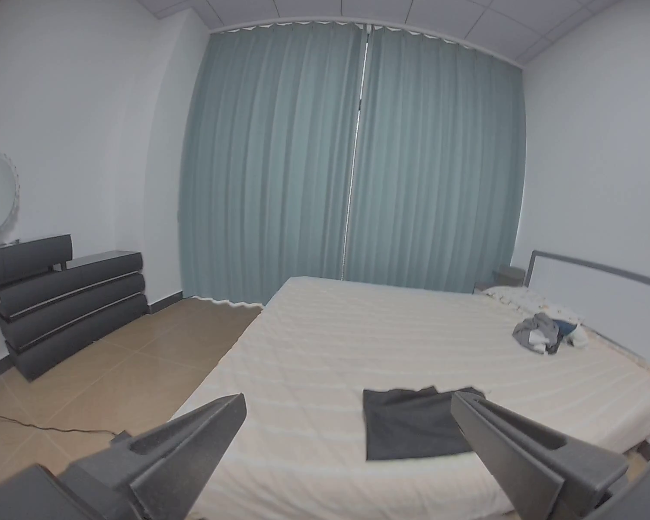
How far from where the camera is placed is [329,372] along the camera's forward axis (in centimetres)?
56.5

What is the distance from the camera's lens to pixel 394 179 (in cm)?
183.4

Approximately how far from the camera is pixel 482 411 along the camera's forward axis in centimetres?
5.6

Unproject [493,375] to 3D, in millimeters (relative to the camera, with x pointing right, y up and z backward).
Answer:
(532, -357, -534)

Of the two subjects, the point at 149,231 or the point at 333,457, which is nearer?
the point at 333,457

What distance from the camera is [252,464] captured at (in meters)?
0.280

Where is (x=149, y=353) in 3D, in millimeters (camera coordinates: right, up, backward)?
(-1094, -533, -1118)

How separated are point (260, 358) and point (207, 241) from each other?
5.781ft

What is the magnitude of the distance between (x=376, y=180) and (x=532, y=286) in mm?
1639

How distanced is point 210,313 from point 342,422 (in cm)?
181.8

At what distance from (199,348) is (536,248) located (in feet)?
9.036

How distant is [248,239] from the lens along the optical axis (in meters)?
1.997

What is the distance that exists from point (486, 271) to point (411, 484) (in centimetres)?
218.3

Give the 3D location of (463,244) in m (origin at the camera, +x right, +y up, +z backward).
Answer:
(1.270, 0.171, -1.852)

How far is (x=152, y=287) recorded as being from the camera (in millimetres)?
1745

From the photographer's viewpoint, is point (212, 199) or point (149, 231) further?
point (212, 199)

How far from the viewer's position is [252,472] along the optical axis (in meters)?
0.270

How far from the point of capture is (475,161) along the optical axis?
1713mm

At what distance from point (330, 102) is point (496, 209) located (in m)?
1.792

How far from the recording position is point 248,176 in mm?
1914

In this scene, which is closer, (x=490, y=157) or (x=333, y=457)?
(x=333, y=457)
